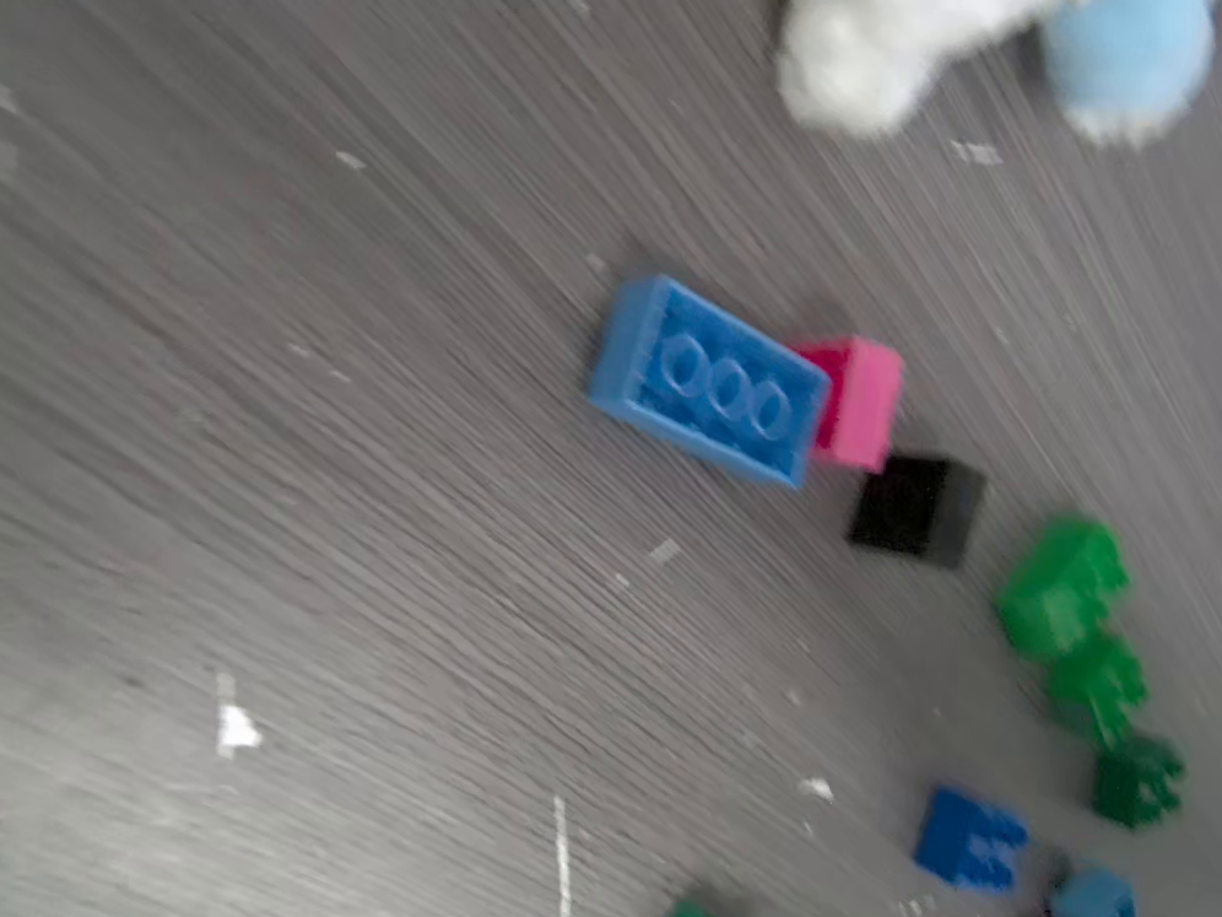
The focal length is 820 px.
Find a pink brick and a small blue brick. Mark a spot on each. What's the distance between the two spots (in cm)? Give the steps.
Pink brick: pixel (866, 370), depth ≈ 22.9 cm
Small blue brick: pixel (695, 376), depth ≈ 21.4 cm
Difference across the image ≈ 5.1 cm
Depth difference = 22.9 − 21.4 = 1.5 cm
Straight-line distance = √(difference across the image² + depth difference²) = √(5.1² + 1.5²) = 5.3 cm
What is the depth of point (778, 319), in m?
0.251
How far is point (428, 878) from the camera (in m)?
0.227
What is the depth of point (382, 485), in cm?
20.3
